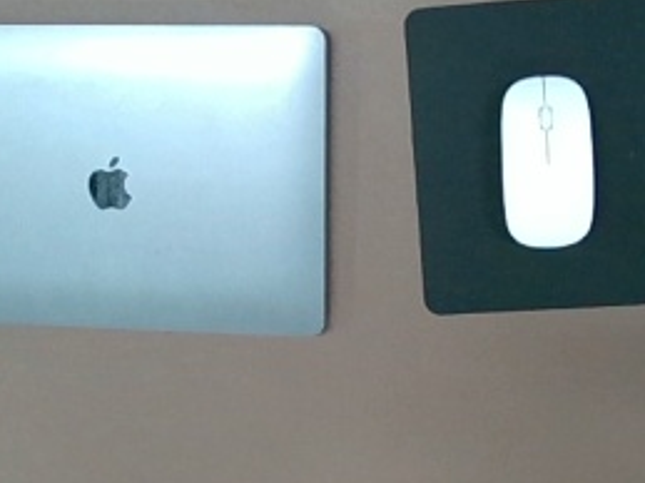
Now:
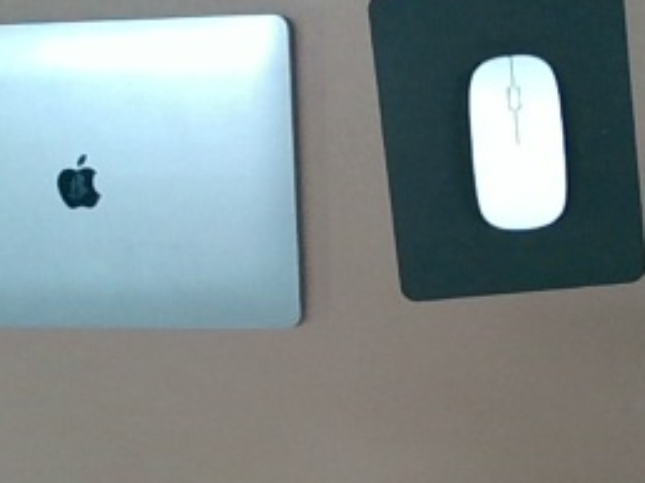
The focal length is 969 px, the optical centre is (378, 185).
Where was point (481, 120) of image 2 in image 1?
[512, 139]
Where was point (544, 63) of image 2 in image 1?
[575, 84]
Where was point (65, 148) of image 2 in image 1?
[98, 149]
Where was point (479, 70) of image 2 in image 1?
[512, 89]
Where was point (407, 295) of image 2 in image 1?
[430, 308]
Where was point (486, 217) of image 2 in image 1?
[513, 235]
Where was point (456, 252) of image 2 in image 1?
[482, 268]
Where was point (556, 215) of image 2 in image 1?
[582, 235]
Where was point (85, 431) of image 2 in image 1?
[104, 432]
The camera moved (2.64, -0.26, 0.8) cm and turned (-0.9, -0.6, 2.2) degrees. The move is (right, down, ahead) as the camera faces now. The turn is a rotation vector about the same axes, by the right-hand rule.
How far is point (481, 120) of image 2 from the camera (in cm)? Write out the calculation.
Match in image 1: (512, 139)
Lens distortion: small
Without the rotation = (512, 139) rotated by (0.9, 0.6, -2.2) degrees = (520, 118)
Parallax in x = 520 - 481 = 39 px
Pixels from centre = 520 - 378 = 142 px
Depth = (focal length × move right - pixels from centre × move ahead) / parallax = (969 × 2.64 - 142 × 0.8) / 39 = (2558.16 - 113.6) / 39 = 2444.56 / 39 = 62.7 cm
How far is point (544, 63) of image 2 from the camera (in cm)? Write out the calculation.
Match in image 1: (575, 84)
Lens distortion: small
Without the rotation = (575, 84) rotated by (0.9, 0.6, -2.2) degrees = (582, 61)
Parallax in x = 582 - 544 = 38 px
Pixels from centre = 582 - 378 = 204 px
Depth = (focal length × move right - pixels from centre × move ahead) / parallax = (969 × 2.64 - 204 × 0.8) / 38 = (2558.16 - 163.2) / 38 = 2394.96 / 38 = 63.0 cm
